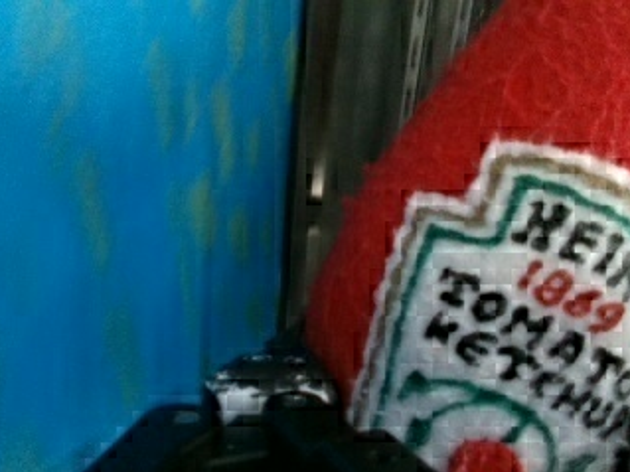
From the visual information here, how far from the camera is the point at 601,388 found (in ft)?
0.426

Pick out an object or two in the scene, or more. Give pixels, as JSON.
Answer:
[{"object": "oven door", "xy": [125, 228]}, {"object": "ketchup", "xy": [550, 245]}]

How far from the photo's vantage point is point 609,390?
0.131m

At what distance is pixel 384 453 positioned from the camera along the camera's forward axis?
85 millimetres

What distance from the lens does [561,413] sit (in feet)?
0.431

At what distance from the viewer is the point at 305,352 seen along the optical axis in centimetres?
13.9

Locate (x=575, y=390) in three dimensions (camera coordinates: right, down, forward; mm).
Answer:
(55, 32, 129)

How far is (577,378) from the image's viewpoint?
5.06 inches

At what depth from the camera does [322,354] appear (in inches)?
5.40

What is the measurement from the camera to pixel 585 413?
13.1cm

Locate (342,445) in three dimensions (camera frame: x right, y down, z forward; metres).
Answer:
(0.004, 0.030, 0.087)
